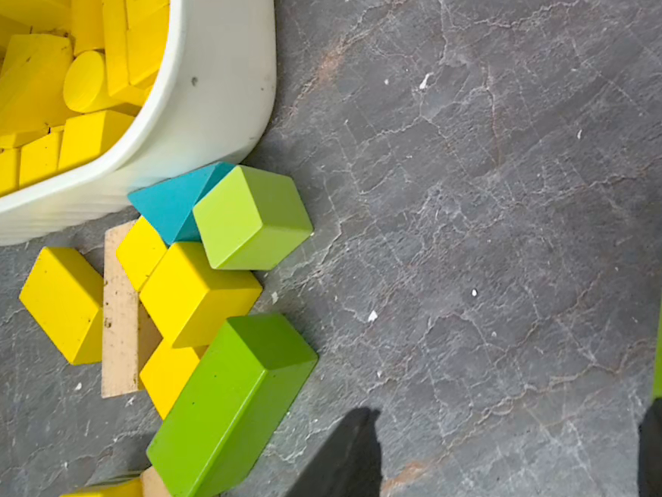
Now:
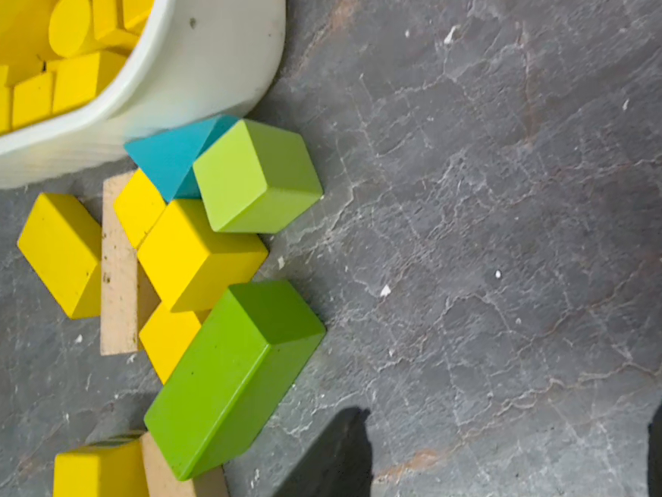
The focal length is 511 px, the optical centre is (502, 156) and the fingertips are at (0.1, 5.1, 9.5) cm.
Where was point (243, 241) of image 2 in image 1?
[239, 278]
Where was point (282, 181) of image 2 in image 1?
[276, 219]
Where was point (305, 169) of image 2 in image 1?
[297, 208]
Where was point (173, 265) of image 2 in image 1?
[174, 303]
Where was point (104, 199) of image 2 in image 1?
[105, 248]
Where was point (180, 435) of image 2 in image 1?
[181, 464]
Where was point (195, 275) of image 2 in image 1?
[195, 311]
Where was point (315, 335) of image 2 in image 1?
[308, 361]
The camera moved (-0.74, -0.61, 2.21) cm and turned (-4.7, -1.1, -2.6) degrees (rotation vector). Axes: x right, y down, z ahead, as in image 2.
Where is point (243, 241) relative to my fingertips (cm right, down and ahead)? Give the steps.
Match in image 1: (239, 278)
Lens distortion: small, but non-square pixels can throw off triangulation
Depth by eye ~ 21.0 cm
Right of the camera ~ -10.7 cm
Down from the camera ~ 3.3 cm
Offset = (right, down, depth) - fingertips = (-10.7, 3.3, 21.0) - (0.1, 5.1, 9.5) = (-10.8, -1.8, 11.5) cm
Between the fingers? no
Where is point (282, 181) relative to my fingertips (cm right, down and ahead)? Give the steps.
Match in image 1: (276, 219)
Lens distortion: small, but non-square pixels can throw off triangulation
Depth by eye ~ 19.3 cm
Right of the camera = (x - centre x) * depth / focal length = (282 - 502) * 19.3 / 511 = -8.3 cm
Down from the camera = (y - centre y) * depth / focal length = (181 - 156) * 19.3 / 511 = 0.9 cm
Offset = (right, down, depth) - fingertips = (-8.3, 0.9, 19.3) - (0.1, 5.1, 9.5) = (-8.4, -4.2, 9.8) cm
Between the fingers? no
